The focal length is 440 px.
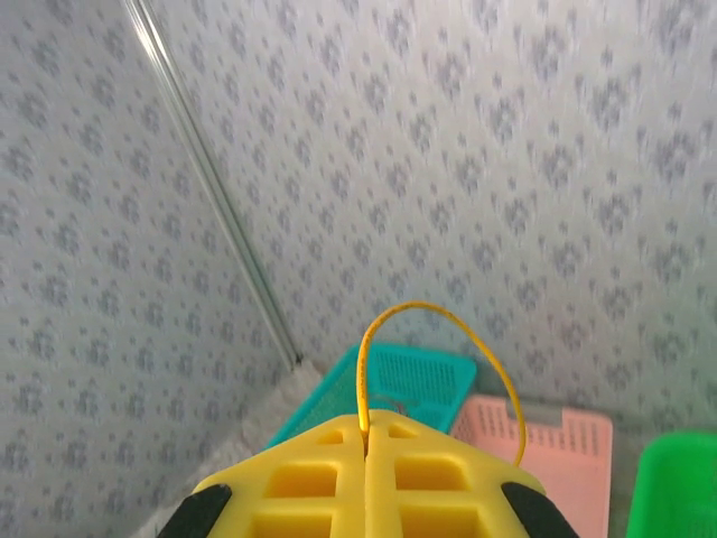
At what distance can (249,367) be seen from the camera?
102.1cm

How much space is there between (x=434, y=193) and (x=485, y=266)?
0.445 ft

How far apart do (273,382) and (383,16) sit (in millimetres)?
840

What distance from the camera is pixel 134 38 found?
77.9cm

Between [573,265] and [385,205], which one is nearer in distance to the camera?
[573,265]

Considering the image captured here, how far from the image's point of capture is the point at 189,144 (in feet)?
2.840

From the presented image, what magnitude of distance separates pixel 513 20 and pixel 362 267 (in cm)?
46.6

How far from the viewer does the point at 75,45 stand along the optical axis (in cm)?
70.9

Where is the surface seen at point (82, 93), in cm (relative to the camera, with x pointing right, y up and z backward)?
(-46.2, 29.3, -72.0)

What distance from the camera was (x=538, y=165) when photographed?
1.780 feet

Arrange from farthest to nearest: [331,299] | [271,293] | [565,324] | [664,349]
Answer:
1. [271,293]
2. [331,299]
3. [565,324]
4. [664,349]

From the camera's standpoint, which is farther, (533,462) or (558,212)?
(533,462)

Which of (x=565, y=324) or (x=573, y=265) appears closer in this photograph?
(x=573, y=265)

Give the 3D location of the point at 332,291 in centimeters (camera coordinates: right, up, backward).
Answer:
(-5.8, -4.6, -90.9)

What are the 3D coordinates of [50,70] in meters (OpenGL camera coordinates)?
(-0.489, 0.316, -0.685)

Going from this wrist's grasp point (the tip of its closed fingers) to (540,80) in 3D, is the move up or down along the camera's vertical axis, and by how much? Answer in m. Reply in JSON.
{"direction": "up", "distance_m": 0.250}

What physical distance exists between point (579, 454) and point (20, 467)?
854 millimetres

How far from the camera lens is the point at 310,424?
0.764 meters

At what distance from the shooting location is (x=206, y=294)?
92.3 cm

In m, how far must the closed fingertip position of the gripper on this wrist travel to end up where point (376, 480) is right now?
0.029

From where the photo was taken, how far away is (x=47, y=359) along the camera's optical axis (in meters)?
0.698

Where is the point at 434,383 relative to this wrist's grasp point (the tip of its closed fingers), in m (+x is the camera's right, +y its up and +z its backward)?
(0.132, -0.170, -0.691)

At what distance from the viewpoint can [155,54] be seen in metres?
0.796

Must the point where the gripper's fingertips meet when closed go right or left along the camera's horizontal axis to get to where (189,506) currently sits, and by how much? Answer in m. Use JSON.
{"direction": "left", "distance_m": 0.024}

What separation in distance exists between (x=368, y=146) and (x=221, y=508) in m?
0.651

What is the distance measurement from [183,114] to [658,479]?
94.3cm

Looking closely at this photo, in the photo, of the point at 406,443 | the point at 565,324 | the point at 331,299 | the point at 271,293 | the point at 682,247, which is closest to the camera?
the point at 406,443
